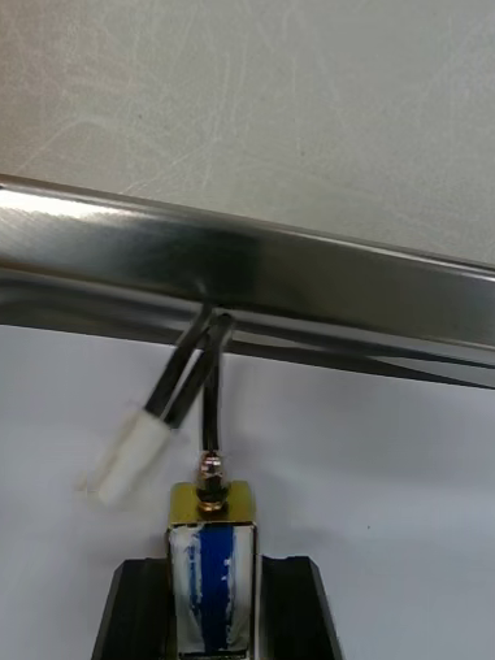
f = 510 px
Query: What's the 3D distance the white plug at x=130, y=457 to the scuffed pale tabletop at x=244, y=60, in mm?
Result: 80 mm
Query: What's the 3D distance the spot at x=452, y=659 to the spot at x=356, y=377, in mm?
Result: 79 mm
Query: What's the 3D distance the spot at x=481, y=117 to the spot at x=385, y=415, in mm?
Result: 62 mm
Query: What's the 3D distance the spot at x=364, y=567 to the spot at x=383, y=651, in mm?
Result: 25 mm
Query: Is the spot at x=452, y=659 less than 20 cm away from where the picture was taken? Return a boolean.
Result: true
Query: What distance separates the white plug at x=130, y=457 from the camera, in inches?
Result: 4.0 in
